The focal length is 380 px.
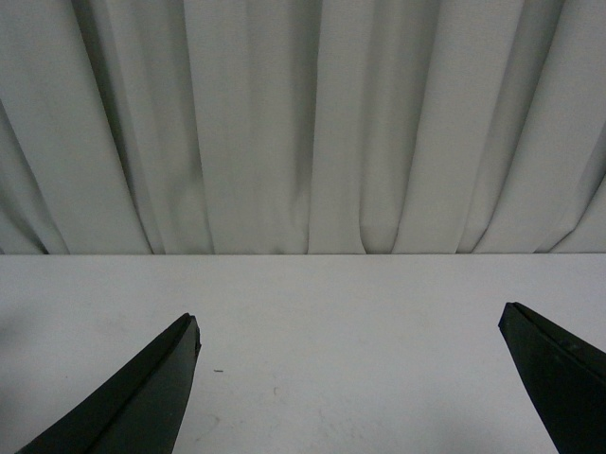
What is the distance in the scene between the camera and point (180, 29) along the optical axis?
16.38 inches

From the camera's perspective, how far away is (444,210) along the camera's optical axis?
0.528 metres

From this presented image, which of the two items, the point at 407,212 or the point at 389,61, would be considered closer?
the point at 389,61

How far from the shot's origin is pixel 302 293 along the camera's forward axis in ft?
1.703

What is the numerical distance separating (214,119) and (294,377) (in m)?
0.310

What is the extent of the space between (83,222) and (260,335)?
32.5 centimetres

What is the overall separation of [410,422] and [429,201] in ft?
0.938

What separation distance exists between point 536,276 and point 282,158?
40.7 centimetres

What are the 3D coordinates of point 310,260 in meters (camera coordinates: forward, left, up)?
(0.585, -0.010, -0.045)

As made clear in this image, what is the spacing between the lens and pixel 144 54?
0.422m

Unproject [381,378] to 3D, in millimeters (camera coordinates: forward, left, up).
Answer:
(398, -82, -156)

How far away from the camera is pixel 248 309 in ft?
1.612

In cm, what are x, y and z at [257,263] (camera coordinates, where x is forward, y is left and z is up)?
(57.7, 7.1, -4.9)

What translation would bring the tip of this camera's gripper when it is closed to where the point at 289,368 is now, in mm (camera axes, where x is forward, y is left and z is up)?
(310, 23, -127)

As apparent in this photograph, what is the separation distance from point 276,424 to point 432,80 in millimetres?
399

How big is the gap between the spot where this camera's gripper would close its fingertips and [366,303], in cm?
41.5

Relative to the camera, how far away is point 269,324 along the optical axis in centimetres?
46.8

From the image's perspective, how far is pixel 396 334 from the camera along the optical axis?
45.3cm

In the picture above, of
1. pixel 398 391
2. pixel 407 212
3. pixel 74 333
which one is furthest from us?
pixel 407 212

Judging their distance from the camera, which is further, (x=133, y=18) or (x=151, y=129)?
(x=151, y=129)

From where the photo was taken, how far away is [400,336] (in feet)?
1.476

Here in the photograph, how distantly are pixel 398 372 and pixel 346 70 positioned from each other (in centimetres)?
33.3

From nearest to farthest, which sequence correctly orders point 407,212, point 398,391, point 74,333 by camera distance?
point 398,391 → point 74,333 → point 407,212

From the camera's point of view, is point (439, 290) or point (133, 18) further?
point (439, 290)

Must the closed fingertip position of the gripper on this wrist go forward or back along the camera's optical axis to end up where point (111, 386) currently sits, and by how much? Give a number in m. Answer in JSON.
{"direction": "back", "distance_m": 0.026}

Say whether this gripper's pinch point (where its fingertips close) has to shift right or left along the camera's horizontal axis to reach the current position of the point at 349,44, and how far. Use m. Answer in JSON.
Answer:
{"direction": "right", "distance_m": 0.041}

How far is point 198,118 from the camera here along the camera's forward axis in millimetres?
451
